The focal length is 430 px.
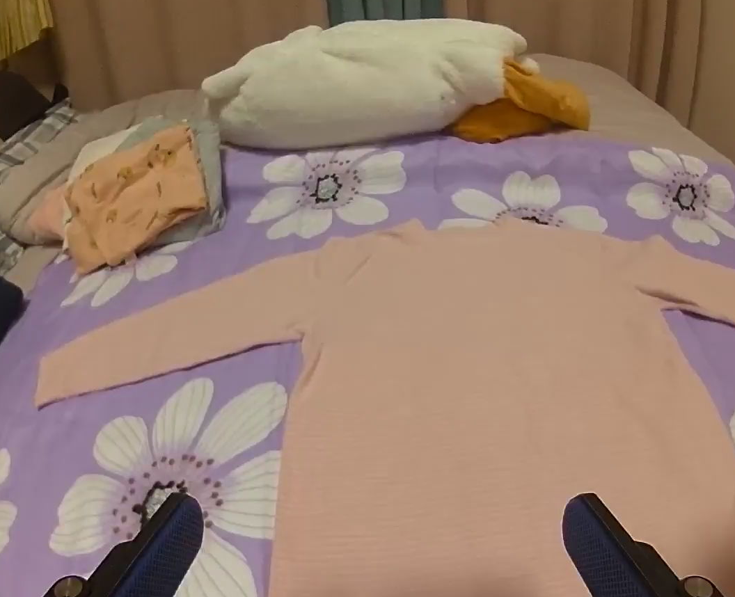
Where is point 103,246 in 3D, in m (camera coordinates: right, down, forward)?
(-0.414, -0.098, 0.582)

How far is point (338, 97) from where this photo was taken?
1.907 ft

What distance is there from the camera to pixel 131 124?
106.0 centimetres

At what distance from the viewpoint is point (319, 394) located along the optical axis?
348 millimetres

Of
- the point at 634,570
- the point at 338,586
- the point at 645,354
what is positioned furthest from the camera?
the point at 645,354

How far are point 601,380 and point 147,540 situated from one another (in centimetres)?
35.7

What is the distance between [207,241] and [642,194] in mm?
679

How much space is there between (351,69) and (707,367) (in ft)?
1.93

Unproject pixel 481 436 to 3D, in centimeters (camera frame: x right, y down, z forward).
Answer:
(8.6, 10.2, 30.1)

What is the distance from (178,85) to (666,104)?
68.66 inches

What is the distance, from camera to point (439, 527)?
0.25 meters

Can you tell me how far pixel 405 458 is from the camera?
0.29 metres

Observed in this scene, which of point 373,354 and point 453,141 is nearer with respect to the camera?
point 373,354

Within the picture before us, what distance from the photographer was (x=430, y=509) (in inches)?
10.23

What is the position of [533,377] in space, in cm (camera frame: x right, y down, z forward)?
(14.1, 6.4, 33.9)

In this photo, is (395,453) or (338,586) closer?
(338,586)

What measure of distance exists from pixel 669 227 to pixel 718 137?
1.10m

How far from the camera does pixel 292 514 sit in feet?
0.87

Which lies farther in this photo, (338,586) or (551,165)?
(551,165)

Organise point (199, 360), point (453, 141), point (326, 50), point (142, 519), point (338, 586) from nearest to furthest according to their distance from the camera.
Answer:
point (338, 586), point (142, 519), point (199, 360), point (326, 50), point (453, 141)

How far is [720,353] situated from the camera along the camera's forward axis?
0.33 meters

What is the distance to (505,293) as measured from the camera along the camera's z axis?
42.7cm

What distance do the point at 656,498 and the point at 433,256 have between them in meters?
0.34
